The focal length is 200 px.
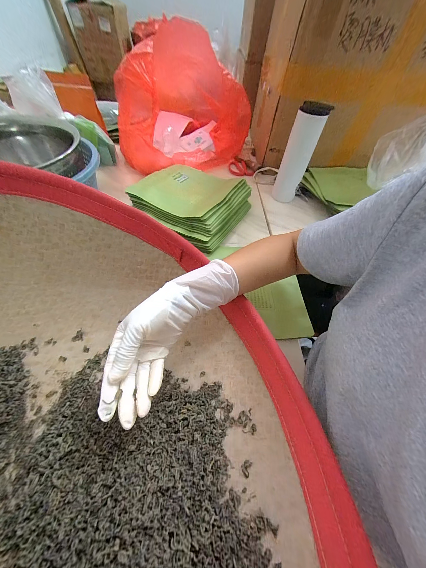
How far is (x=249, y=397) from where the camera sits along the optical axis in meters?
0.285

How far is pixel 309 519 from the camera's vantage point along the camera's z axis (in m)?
0.200

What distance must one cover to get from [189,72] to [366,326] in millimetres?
850

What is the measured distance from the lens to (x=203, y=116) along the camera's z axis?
0.818 metres

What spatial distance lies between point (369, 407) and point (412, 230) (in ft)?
0.551

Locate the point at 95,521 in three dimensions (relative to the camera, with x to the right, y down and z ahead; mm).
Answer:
(-111, 226, 189)

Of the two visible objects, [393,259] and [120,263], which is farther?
[120,263]

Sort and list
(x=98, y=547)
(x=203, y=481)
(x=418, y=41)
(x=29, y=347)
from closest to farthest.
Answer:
(x=98, y=547) → (x=203, y=481) → (x=29, y=347) → (x=418, y=41)

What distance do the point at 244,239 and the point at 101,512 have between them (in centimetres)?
49.2

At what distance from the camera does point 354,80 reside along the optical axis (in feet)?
1.621

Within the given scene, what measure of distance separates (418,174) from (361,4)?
1.735 ft

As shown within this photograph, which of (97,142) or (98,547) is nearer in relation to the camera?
(98,547)

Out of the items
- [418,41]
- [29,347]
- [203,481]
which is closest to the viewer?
[203,481]

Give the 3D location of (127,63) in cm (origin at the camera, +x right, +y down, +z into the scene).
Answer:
(-18.3, -47.5, 42.9)

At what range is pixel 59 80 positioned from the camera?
0.594m

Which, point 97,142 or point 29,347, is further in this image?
point 97,142

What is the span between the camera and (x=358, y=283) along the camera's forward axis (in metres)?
0.233

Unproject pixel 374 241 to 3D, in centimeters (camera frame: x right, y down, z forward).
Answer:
(16.7, -4.4, 20.5)

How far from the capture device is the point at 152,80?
0.481 metres

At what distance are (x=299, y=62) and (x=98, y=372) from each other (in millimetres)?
858

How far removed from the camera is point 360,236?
0.717 feet

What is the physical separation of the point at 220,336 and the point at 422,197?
286mm

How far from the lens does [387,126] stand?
0.573 meters
